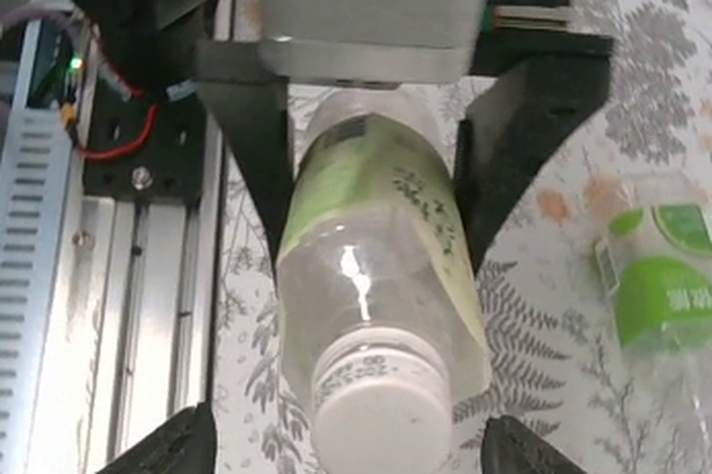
Is it the green-label bottle at (665, 280) or the white cap at (386, 427) that is farther from the gripper's fingertips?
The green-label bottle
Can you tell me if the green-label bottle at (665, 280) is right or left of the pale-label bottle at (374, 259) in this shot?
Right
Toward the white cap at (386, 427), does the pale-label bottle at (374, 259) need to move up or down in the image?
Down
